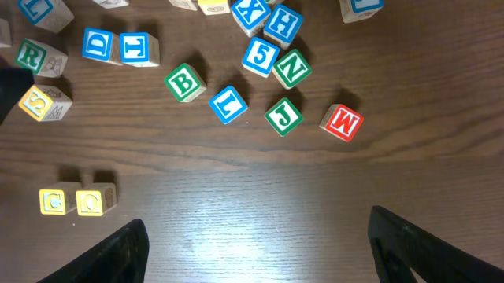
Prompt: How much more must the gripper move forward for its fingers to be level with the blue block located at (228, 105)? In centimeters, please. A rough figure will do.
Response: Approximately 19 cm.

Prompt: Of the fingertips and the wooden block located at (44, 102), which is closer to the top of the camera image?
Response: The wooden block located at (44, 102) is closer to the top edge than the fingertips.

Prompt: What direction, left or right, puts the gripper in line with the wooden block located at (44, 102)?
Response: From what I can see, left.

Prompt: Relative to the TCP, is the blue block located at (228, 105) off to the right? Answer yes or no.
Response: No.

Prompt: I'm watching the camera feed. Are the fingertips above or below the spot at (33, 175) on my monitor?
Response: The fingertips appear below the spot at (33, 175) in the photo.

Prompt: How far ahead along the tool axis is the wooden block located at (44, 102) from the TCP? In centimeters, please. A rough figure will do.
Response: I'd say 20 cm.

